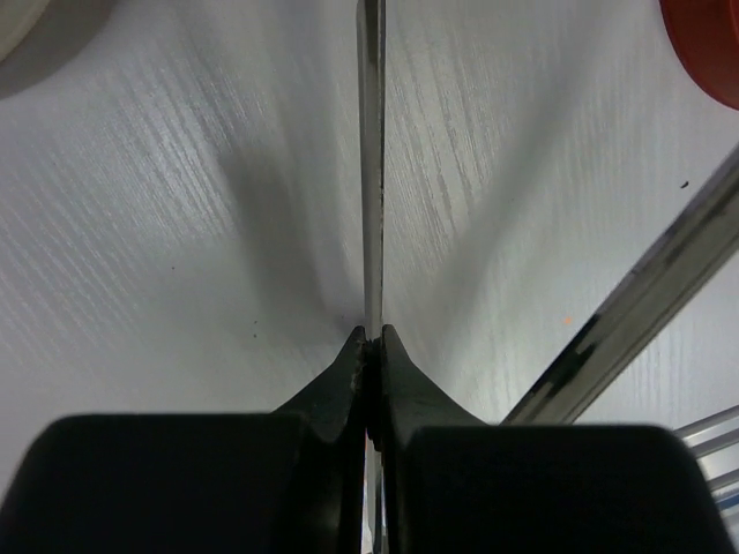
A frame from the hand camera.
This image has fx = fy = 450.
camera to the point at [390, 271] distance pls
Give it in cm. Roughly 14.5 cm from the viewpoint.
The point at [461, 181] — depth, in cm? The depth is 13.7 cm.
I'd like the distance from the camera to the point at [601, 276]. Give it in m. 0.161 m from the camera.
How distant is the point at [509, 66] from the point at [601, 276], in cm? My estimate is 8.1 cm.
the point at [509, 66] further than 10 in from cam no
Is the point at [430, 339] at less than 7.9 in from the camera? yes
